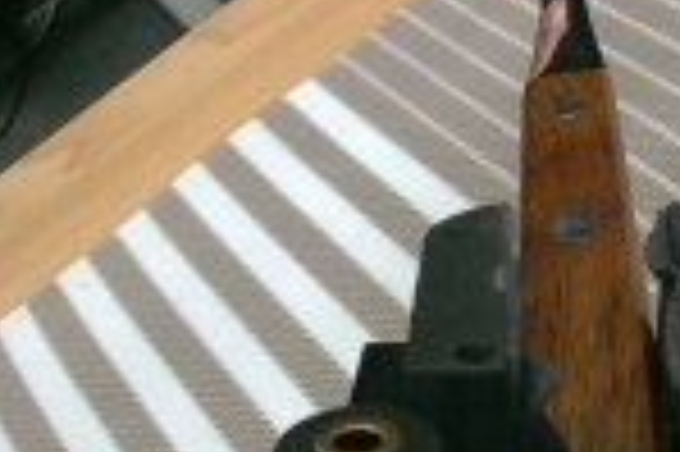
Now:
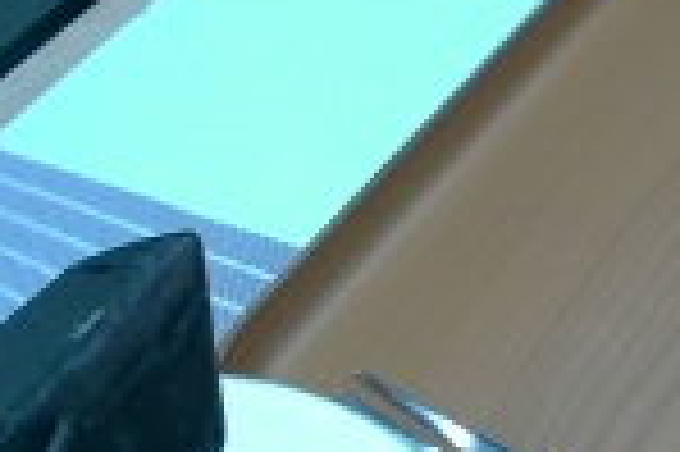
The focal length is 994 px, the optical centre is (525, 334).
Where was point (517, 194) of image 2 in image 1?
out of view
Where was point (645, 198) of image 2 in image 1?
out of view
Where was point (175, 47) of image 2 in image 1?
out of view
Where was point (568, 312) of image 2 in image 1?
out of view
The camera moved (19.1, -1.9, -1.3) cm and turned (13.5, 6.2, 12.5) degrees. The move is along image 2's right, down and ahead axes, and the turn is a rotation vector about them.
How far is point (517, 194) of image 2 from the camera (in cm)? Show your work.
Match in image 1: out of view, so can't triangulate
Depth by eye ≈ 25.9 cm
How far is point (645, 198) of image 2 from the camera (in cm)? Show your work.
Match in image 1: out of view, so can't triangulate
Depth by eye ≈ 24.2 cm
